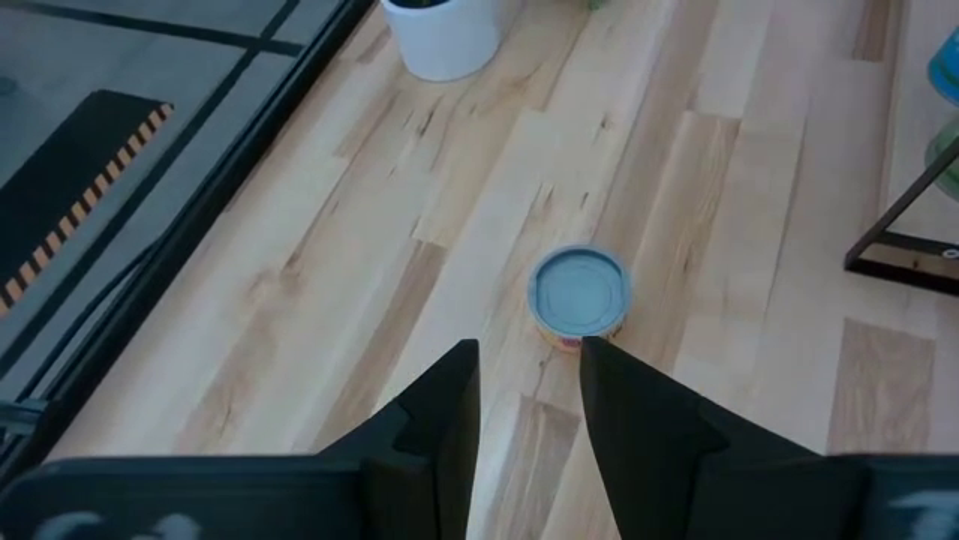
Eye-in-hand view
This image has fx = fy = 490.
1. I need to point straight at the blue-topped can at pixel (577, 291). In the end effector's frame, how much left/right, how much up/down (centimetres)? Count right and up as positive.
[4.9, -6.1]
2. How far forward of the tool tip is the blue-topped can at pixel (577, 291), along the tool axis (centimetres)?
19.3
